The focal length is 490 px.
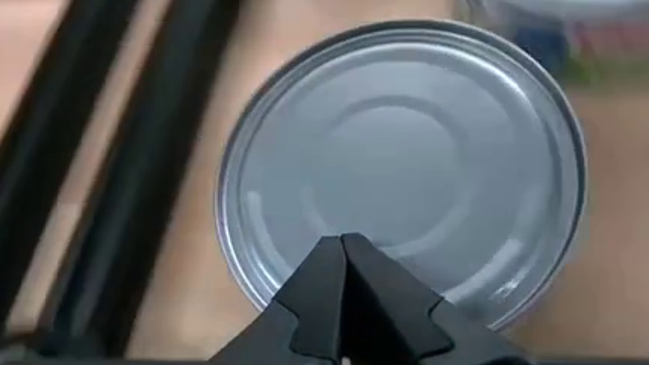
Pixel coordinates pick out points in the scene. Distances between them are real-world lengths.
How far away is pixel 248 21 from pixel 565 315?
14.1cm

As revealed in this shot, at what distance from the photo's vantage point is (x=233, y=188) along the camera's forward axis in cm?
12.9

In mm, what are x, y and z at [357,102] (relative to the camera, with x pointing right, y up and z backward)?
(9, 21, -128)

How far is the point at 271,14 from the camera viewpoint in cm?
18.0

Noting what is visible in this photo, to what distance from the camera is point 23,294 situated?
168 mm

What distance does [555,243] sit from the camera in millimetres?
108

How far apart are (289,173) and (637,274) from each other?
85mm

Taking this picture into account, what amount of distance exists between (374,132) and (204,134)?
70mm

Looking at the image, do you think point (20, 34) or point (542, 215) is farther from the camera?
point (20, 34)

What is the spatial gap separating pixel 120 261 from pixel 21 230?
5.6 cm

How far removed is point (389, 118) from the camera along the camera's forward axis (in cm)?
12.5

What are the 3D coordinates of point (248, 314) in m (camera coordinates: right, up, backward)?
(-0.022, -0.038, -0.139)

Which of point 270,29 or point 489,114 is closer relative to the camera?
point 489,114

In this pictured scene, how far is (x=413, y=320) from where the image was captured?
0.225ft

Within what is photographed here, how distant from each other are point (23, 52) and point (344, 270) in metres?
0.202

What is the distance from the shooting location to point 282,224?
0.123m

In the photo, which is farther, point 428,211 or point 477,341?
point 428,211

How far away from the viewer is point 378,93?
128 mm

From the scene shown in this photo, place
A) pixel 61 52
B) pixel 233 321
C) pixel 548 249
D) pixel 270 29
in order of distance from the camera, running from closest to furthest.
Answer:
pixel 548 249
pixel 233 321
pixel 270 29
pixel 61 52

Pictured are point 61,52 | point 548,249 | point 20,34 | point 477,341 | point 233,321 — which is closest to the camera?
point 477,341

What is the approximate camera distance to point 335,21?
169mm

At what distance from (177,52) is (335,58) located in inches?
2.79

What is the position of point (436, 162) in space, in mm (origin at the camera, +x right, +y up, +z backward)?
(27, 5, -120)
